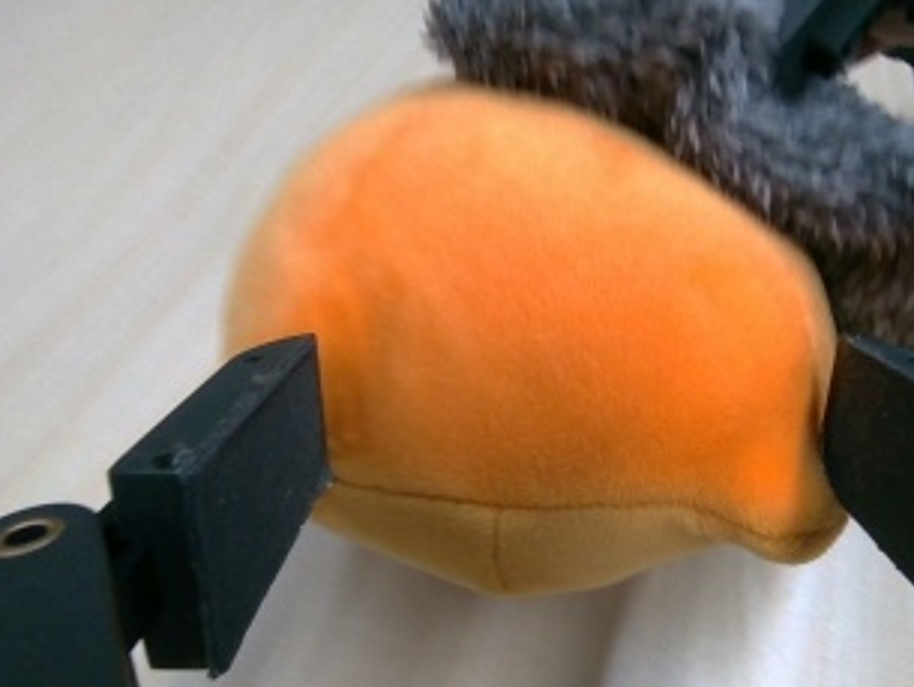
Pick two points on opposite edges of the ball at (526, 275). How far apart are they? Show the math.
Actual size ≈ 8.6 cm
Edge pixels: (518, 98), (542, 593)
Size in the image = √((542 − 518)² + (593 − 98)²) = 496 px
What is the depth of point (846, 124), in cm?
10.7
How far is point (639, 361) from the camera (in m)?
0.100
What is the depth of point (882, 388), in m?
0.081
